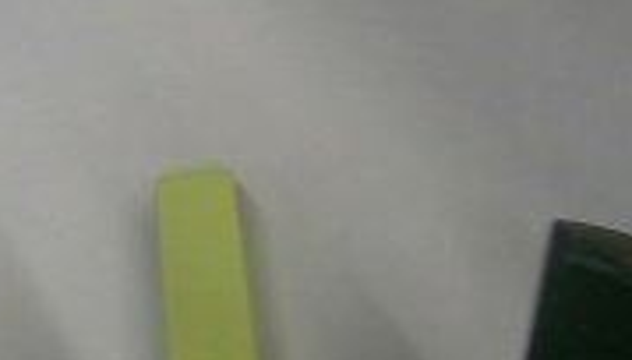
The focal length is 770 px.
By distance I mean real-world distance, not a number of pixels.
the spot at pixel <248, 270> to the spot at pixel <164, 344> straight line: 0.02 m
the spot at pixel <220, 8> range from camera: 0.16 m
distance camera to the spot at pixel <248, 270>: 0.13 m
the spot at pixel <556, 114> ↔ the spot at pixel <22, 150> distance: 0.10 m
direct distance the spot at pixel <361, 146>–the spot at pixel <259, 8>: 0.04 m
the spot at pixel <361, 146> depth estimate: 0.14 m
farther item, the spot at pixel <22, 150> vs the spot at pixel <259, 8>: the spot at pixel <259, 8>
